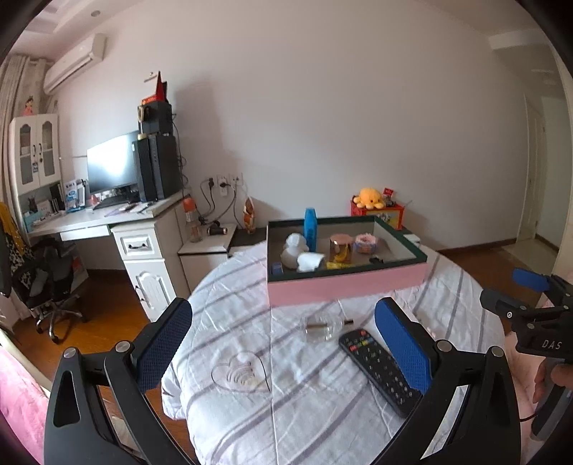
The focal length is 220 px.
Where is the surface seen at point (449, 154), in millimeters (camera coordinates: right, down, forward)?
(1363, -655, 1381)

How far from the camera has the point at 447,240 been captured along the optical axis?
1667 mm

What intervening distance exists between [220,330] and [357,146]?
1.41 metres

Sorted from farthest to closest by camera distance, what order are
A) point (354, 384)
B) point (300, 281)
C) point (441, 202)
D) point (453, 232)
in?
point (453, 232)
point (441, 202)
point (300, 281)
point (354, 384)

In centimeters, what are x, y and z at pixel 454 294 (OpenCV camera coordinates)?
(29.9, 10.9, 29.6)

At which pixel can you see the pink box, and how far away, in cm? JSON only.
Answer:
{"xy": [344, 286], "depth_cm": 32.7}

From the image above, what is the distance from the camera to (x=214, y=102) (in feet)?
3.89

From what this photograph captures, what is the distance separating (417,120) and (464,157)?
619 mm

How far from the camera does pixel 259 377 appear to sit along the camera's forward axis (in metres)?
0.21

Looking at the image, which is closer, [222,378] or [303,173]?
[222,378]

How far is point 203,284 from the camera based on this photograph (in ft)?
1.28

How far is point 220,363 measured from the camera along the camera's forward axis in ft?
0.73

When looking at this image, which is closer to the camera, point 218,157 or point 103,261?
point 218,157

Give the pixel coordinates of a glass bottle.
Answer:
(323, 326)

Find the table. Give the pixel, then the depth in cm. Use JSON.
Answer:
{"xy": [233, 294], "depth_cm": 35.2}

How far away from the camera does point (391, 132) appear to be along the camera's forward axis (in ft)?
4.33

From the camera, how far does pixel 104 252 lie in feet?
4.95

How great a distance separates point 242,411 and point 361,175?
4.884 ft

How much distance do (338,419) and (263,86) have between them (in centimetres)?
152.0

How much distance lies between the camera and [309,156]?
53.49 inches
